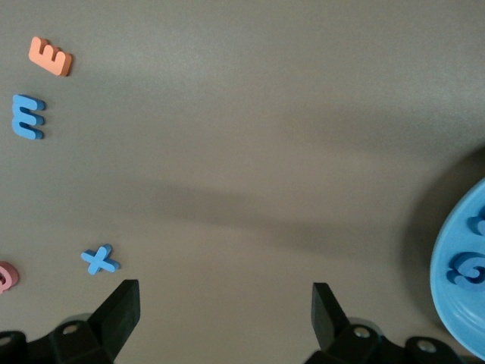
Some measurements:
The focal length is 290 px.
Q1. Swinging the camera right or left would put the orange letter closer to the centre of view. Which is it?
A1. left

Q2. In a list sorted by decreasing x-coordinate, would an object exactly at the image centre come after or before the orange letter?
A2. before

